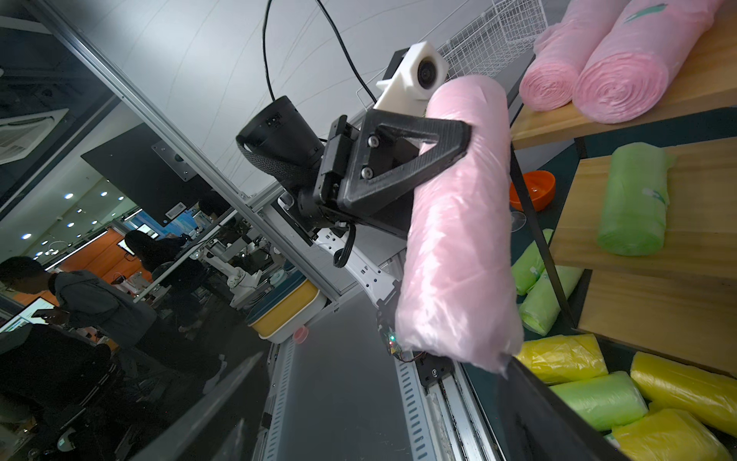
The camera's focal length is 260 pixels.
Input: A robot must reject the incorrect claim about distance to the camera. Which does it reject: the outer pink roll at (633, 66) is nearer or the lime green roll at (635, 199) is nearer?
Output: The lime green roll is nearer
Input: Ranked by vertical place in the image, with rank 1 nearest the top edge, which of the yellow roll at (564, 359) or the outer pink roll at (633, 66) has the higher-numbered rank?
Output: The yellow roll
Input: To centre the outer pink roll at (633, 66), which direction would be productive to pan, right or left?
Output: Right
Input: Adding atmospheric haze in post, where far objects fade toward gray, which of the yellow roll at (564, 359) or the outer pink roll at (633, 66) would fade more toward gray?
Output: The yellow roll
